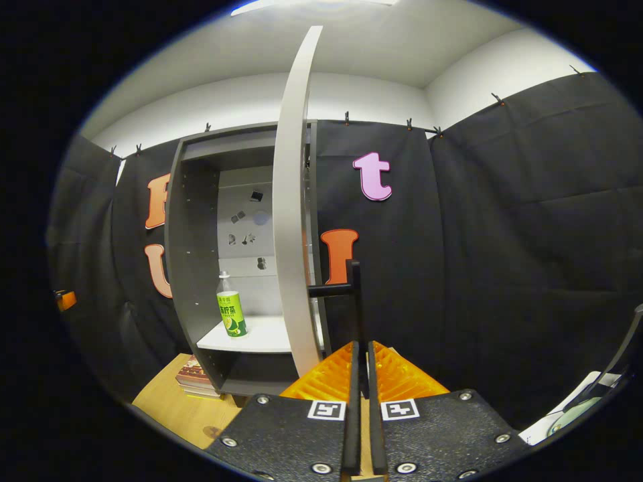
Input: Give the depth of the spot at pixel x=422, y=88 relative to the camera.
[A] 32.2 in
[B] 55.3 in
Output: [A]
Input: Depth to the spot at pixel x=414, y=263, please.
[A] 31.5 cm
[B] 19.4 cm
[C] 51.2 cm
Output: [C]
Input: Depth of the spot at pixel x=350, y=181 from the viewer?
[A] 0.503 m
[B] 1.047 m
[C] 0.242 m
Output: [A]
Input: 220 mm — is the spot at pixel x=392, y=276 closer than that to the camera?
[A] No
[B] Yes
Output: [A]
